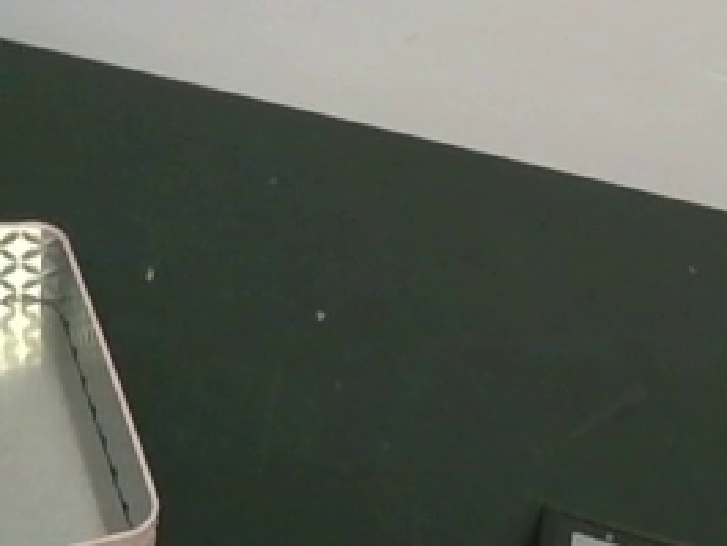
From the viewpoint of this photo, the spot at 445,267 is 60.4 centimetres away.
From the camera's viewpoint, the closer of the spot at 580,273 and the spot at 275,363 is the spot at 275,363.
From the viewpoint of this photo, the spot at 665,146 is 73.0 centimetres away.
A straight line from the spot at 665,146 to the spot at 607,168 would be 4.3 centimetres long.
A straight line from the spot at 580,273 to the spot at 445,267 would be 8.5 centimetres long.
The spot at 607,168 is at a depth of 74.5 centimetres.
